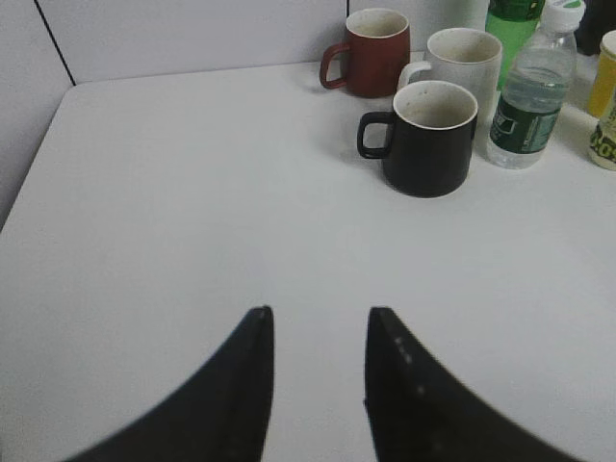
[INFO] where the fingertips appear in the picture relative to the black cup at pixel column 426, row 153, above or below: below
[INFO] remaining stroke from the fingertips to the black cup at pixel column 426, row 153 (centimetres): 34.8
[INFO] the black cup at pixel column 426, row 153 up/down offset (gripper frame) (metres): down by 0.033
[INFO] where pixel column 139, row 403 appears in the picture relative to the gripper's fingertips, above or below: below
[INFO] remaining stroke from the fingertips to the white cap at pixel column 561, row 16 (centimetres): 33.9
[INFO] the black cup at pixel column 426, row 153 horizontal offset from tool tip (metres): right by 0.109
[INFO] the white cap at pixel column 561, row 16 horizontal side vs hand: right
